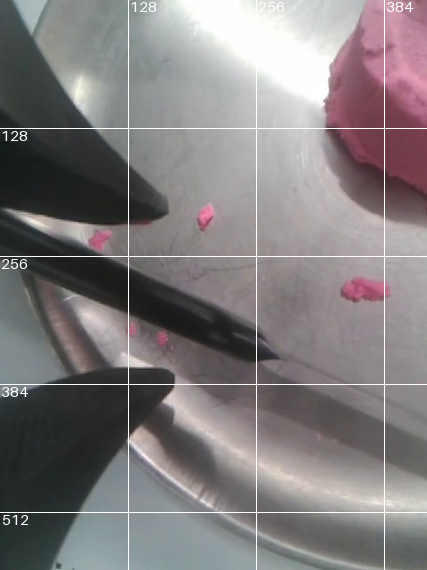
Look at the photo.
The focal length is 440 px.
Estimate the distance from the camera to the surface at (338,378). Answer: roughly 13.5 centimeters
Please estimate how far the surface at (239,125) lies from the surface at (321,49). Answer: roughly 3.7 centimeters
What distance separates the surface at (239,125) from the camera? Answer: roughly 14.8 centimeters
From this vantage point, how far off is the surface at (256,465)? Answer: roughly 13.3 centimeters
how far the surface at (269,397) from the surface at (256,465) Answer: roughly 2.0 centimeters
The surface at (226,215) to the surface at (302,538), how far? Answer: roughly 10.0 centimeters
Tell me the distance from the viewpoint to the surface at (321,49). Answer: roughly 14.8 centimeters
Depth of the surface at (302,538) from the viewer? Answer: roughly 12.9 centimeters
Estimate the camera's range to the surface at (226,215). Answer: roughly 14.4 centimeters
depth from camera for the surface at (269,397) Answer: roughly 13.6 centimeters
